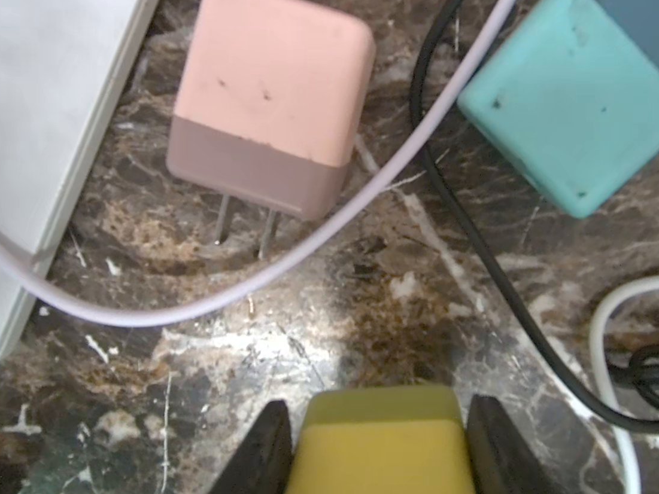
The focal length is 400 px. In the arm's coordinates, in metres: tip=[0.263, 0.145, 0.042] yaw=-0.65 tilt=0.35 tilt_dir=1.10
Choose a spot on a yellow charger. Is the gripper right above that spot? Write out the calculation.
Yellow charger: at (379, 482)
Going straight down, the gripper lands at: (384, 421)
Gap right in the image ≈ 0.000 m
Gap up in the image ≈ 0.001 m
Image right, in the arm's axes = (cos(yaw), sin(yaw)) = (cos(-0.65), sin(-0.65)) = (0.796, -0.605)
Image up, in the arm's axes = (-sin(yaw), cos(yaw)) = (0.605, 0.796)
Move = gap right × image right + gap up × image up = 0.000 × (0.796, -0.605) + 0.001 × (0.605, 0.796) = (0.001, 0.001) m
Target = tip + move = (0.263, 0.145) + (0.001, 0.001) = (0.264, 0.146) m
Length of the move = √(0.001² + 0.001²) = 0.001 m
Lined up (within 0.02 m)? 0.001 < 0.02, so yes
